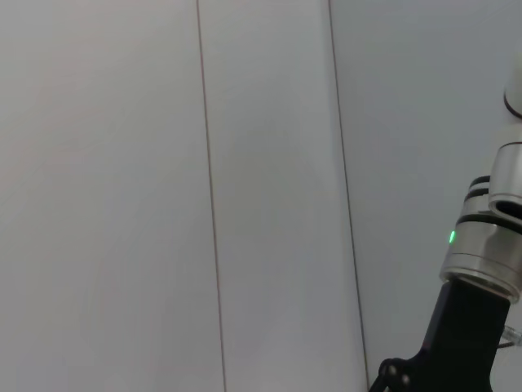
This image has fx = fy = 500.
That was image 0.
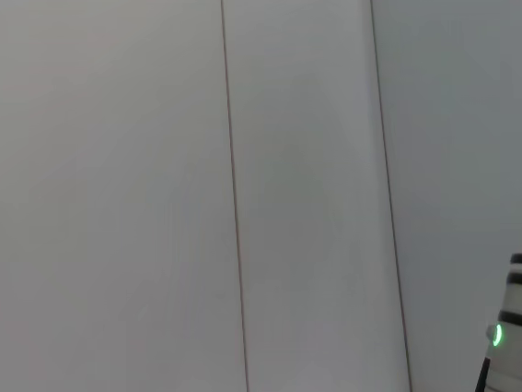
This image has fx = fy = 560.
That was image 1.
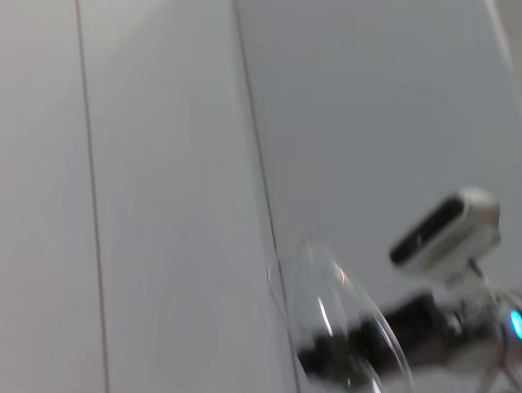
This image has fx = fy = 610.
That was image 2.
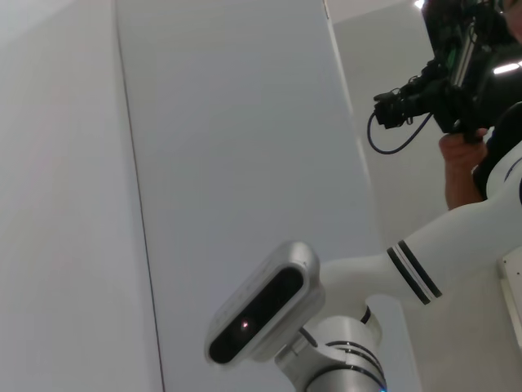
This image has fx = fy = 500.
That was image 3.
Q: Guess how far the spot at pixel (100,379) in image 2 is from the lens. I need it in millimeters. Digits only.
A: 551
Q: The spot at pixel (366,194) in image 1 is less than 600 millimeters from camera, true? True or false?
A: false
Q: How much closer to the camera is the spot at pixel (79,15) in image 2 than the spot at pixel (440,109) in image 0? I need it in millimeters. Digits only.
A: 148
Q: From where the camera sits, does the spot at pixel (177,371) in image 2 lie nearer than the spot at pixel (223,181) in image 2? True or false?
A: true
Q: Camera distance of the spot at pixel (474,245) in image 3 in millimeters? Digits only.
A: 449
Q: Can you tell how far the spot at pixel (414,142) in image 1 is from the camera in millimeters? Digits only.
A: 909
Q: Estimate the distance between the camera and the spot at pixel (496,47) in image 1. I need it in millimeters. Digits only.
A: 837
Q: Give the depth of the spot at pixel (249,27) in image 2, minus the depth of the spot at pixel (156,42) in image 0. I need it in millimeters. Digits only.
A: 531
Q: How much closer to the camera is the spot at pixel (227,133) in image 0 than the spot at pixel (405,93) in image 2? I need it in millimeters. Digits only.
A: 244
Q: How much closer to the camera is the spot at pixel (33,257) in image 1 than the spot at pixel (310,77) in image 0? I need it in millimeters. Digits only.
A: 486
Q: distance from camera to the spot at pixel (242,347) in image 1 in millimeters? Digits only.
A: 569
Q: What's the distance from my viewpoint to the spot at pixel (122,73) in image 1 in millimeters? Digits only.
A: 508
